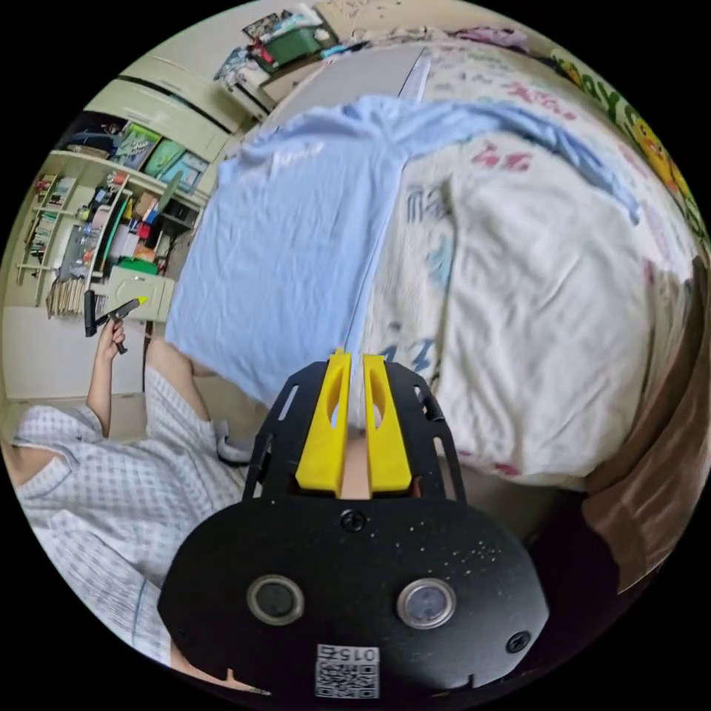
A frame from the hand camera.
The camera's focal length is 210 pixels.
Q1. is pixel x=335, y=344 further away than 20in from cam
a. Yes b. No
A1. b

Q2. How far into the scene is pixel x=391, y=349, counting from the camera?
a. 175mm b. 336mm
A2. b

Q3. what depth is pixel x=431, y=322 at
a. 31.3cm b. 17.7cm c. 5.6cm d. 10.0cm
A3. a

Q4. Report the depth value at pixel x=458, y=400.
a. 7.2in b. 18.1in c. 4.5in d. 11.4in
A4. d

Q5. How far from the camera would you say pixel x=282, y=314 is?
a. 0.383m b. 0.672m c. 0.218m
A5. a

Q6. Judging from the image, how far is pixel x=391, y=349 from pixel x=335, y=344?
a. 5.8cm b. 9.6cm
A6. b

